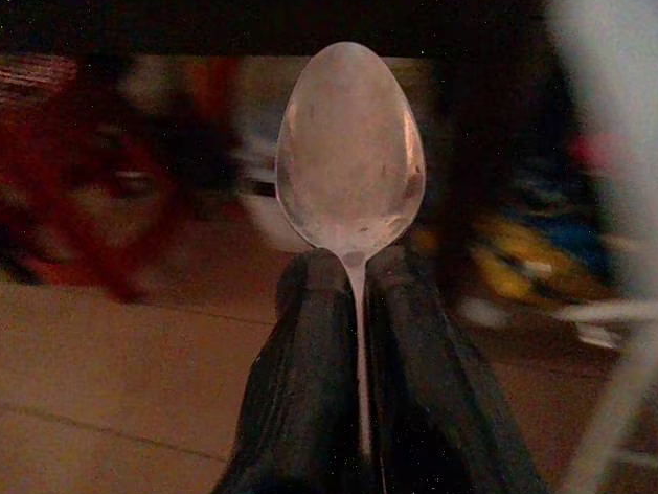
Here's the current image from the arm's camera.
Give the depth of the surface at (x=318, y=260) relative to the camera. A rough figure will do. 9 cm
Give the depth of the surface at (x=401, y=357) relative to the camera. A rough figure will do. 6 cm
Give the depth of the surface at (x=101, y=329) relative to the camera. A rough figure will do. 88 cm
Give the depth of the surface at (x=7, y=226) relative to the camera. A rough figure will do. 90 cm
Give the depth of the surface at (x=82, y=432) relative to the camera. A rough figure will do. 80 cm
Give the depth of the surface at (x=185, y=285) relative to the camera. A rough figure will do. 92 cm
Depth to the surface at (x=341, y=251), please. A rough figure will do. 11 cm
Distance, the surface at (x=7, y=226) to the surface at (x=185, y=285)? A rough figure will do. 40 cm
